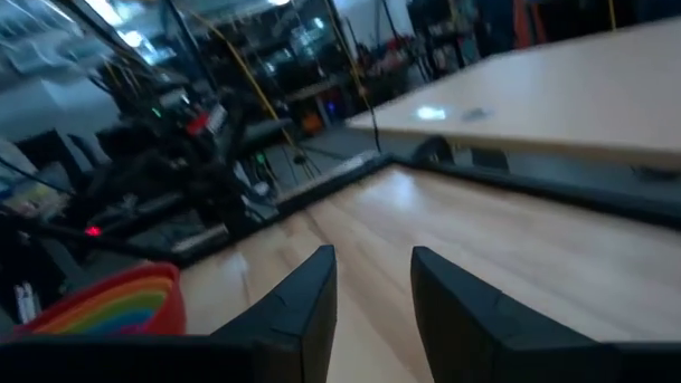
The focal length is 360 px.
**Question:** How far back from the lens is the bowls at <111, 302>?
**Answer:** 450 millimeters

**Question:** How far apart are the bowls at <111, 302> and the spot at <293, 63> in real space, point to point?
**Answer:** 4603 millimeters

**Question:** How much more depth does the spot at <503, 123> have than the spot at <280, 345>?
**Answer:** 634 millimeters

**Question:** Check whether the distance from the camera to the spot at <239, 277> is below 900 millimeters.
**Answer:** Yes

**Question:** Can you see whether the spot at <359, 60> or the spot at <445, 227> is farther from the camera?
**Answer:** The spot at <359, 60>

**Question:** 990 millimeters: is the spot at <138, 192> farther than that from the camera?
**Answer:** No

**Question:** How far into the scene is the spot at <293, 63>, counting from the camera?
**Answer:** 4678 millimeters

